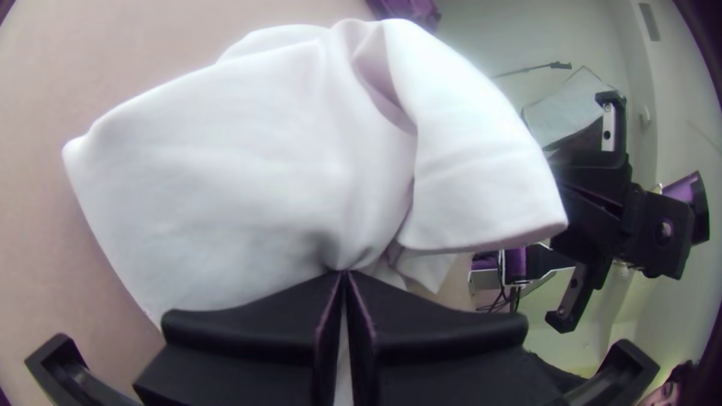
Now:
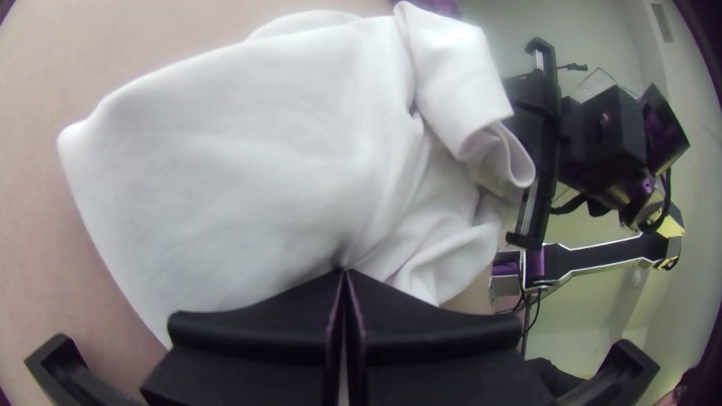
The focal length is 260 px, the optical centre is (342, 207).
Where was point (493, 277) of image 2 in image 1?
[473, 272]
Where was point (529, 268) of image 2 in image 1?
[509, 264]
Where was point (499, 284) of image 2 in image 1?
[478, 278]
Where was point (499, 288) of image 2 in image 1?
[478, 282]
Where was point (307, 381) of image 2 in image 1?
on the gripper
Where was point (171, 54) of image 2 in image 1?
[154, 70]
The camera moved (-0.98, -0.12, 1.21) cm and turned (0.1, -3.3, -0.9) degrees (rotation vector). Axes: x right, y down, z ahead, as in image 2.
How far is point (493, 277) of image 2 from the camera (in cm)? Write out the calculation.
Same point in image 1: (473, 272)
Lens distortion: too large to triangulate
Depth by eye ≈ 39.2 cm
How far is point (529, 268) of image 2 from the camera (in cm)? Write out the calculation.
Same point in image 1: (509, 264)
Lens distortion: too large to triangulate
Depth by eye ≈ 36.6 cm
